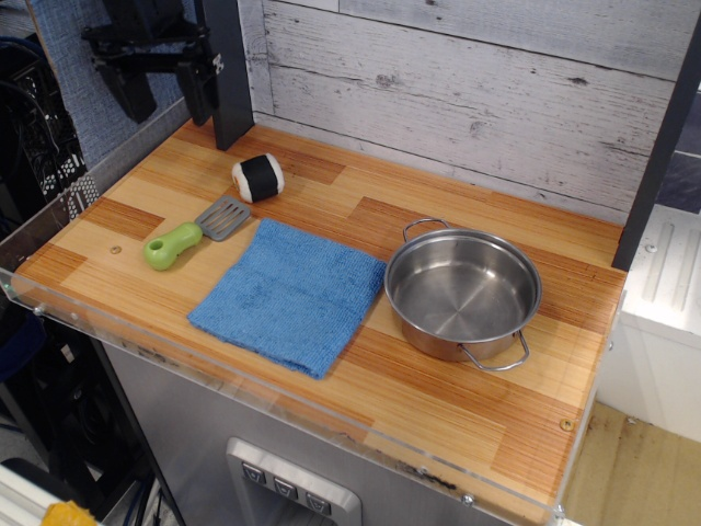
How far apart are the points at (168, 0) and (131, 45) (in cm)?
3.9
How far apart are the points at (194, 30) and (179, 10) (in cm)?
3.5
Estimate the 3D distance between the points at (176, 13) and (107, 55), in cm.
5.7
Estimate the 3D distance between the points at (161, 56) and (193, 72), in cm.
3.5
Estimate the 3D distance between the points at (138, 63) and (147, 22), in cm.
3.9
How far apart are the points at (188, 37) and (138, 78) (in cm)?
7.8
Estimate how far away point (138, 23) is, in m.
0.429
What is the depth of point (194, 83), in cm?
44.6
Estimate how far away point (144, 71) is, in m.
0.466
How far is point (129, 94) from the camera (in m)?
0.481
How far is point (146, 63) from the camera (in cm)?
45.9
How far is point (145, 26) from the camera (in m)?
0.430
